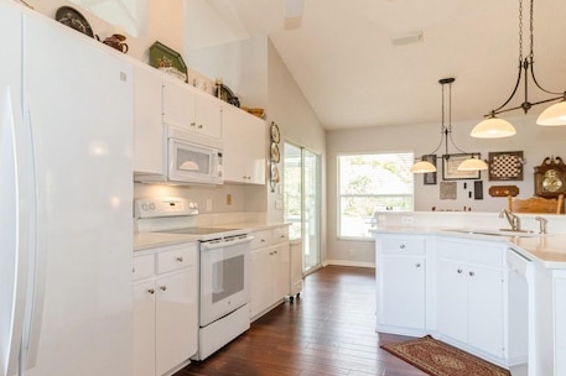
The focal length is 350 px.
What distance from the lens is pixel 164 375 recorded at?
2.26 metres

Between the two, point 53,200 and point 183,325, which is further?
point 183,325

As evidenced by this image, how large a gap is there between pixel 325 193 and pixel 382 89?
2246mm

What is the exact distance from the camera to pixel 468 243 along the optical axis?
9.09 ft

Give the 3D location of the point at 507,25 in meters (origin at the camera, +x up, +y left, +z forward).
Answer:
(1.77, -2.46, 3.99)

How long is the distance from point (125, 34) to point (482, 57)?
4170 millimetres

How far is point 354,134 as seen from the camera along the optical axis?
698cm

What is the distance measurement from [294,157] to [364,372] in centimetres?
376

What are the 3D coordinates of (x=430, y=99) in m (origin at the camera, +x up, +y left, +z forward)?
(1.39, -2.33, 5.68)

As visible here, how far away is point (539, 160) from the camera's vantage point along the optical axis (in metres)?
5.81

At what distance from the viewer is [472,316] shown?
270 centimetres

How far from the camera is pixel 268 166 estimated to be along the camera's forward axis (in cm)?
449

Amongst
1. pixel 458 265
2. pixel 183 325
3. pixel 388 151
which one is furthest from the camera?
pixel 388 151

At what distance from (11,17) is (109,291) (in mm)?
1078

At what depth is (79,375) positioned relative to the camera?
1.35 m

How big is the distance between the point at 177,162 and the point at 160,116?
1.24 ft

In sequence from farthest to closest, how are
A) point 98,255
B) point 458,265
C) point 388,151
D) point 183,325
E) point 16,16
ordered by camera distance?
point 388,151, point 458,265, point 183,325, point 98,255, point 16,16

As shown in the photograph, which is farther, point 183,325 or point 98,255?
point 183,325

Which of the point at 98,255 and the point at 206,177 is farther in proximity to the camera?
the point at 206,177

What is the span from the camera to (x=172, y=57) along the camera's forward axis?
3.19m

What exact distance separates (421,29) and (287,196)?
2.74 meters

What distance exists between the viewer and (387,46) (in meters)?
4.51

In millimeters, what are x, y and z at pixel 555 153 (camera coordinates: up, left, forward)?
(533, -4390, 5741)
